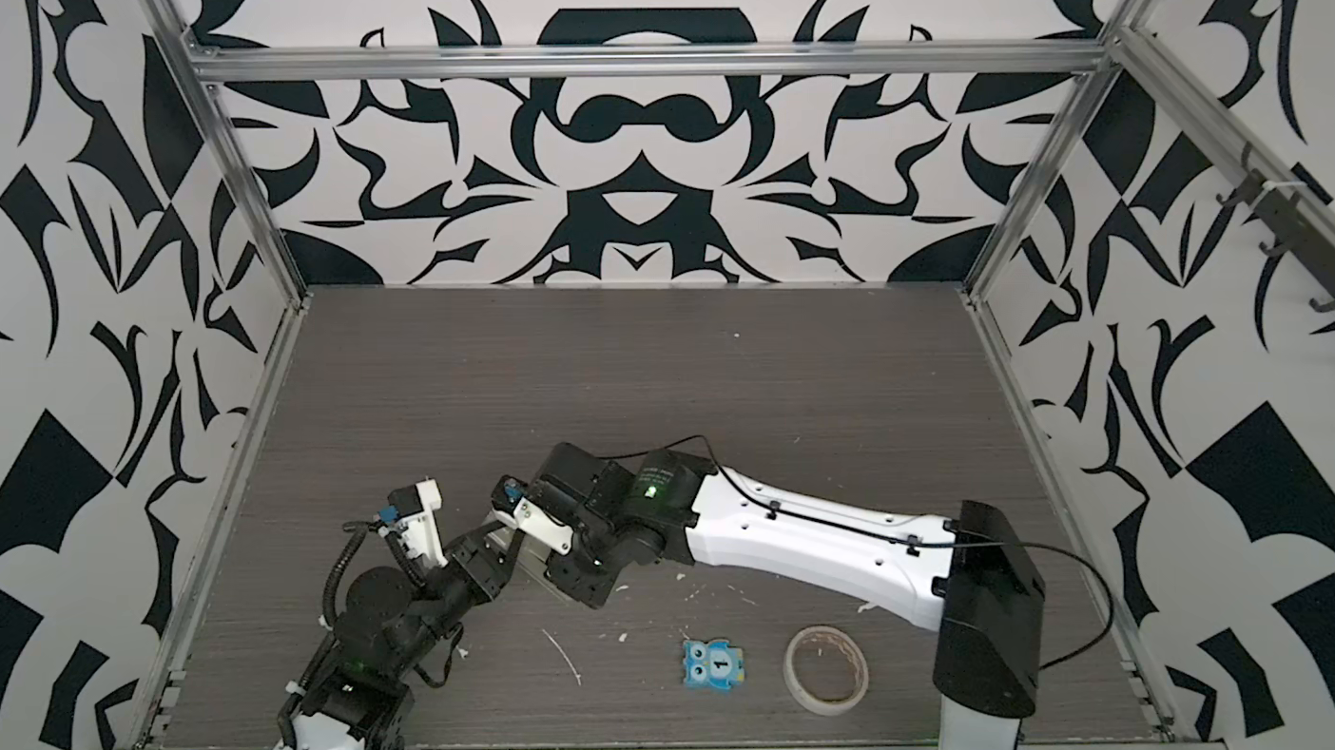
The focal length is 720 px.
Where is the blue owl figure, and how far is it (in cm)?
(719, 663), 82.8 cm
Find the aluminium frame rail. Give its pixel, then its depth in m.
(424, 55), 0.951 m
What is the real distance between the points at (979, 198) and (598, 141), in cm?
62.0
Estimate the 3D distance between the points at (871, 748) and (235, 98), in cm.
115.0
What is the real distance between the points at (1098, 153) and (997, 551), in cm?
79.4
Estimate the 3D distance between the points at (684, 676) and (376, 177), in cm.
82.7
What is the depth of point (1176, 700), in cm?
86.3
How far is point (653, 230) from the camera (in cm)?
116.7
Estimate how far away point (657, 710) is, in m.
0.82
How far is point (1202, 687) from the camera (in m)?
0.82
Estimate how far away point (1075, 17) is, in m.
0.93
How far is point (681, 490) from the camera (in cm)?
55.6
